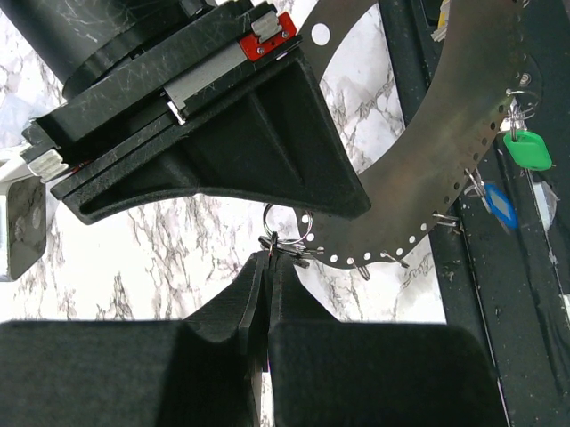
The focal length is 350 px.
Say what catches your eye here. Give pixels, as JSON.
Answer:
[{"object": "blue tag", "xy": [500, 206]}, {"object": "green tag", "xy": [527, 149]}, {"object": "small split ring", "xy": [287, 222]}]

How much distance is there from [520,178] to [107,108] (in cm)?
33.3

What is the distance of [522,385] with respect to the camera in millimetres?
293

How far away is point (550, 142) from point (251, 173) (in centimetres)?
29.6

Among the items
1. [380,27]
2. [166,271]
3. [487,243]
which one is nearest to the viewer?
[487,243]

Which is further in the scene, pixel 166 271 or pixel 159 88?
pixel 166 271

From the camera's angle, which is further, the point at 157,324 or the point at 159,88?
the point at 159,88

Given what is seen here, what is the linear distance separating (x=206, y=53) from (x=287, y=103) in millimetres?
39

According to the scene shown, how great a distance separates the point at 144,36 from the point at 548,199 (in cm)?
33.1

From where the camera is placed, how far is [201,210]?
41.7 centimetres

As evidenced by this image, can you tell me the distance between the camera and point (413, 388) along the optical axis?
0.029 metres

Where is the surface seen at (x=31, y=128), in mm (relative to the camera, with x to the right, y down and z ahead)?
(-73, -26, 99)

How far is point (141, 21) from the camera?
0.109m

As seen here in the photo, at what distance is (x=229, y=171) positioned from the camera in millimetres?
141

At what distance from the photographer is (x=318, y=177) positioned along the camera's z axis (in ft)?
0.509

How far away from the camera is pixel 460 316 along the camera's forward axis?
12.46 inches

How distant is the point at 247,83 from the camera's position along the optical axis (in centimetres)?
12.3

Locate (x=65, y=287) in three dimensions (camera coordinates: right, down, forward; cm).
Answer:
(-30.9, 9.7, 48.0)
